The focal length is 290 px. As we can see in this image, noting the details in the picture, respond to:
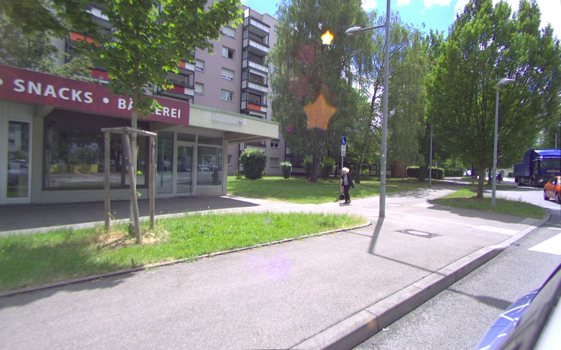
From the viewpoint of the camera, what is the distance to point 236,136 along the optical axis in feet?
44.7

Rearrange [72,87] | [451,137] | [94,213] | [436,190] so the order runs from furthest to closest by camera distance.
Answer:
[436,190]
[451,137]
[94,213]
[72,87]

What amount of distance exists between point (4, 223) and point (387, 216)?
9.91 metres

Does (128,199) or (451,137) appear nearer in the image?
(128,199)

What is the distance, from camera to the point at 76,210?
863 cm

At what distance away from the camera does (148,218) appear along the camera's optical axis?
7.03m

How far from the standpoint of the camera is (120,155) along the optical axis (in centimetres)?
1854

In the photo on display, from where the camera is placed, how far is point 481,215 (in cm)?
997

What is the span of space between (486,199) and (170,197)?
584 inches

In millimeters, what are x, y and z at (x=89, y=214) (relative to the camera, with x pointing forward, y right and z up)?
(8189, -5282, -1154)

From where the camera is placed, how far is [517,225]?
8239mm

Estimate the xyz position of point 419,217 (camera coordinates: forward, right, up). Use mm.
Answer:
(8902, 4373, -1350)

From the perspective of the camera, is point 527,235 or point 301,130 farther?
point 301,130

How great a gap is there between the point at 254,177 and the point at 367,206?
1784cm

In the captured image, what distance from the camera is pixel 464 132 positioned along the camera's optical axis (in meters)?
14.0

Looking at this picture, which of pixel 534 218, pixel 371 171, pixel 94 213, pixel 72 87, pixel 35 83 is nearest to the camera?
pixel 35 83

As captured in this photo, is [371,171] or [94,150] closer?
[94,150]

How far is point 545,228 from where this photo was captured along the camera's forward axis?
8002 mm

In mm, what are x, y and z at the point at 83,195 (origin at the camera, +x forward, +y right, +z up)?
(10199, -6803, -806)

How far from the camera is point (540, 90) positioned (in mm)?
15107

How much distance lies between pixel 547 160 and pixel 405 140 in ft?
65.9

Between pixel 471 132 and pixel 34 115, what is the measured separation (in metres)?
17.5

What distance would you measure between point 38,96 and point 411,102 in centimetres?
2433
